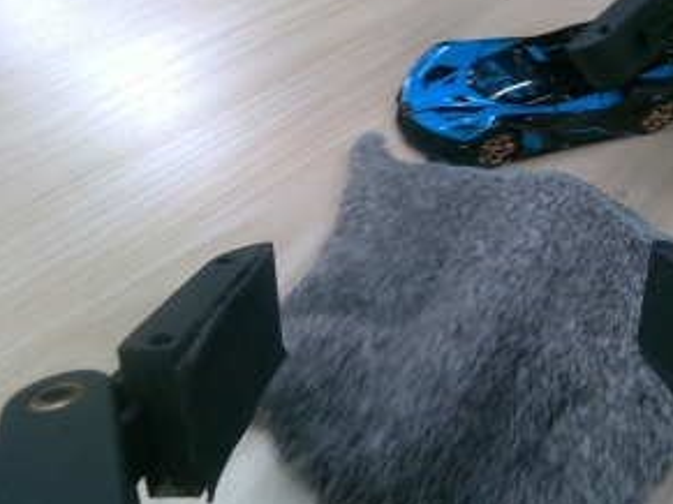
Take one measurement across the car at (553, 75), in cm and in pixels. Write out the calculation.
True span: about 5.7 cm
Opposite edges: (548, 33), (563, 147)
Span in pixels = sqrt((563 - 548)^2 + (147 - 33)^2) = 115 px
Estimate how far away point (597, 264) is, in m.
0.161
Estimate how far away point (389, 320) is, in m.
0.159
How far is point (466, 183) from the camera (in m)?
0.197
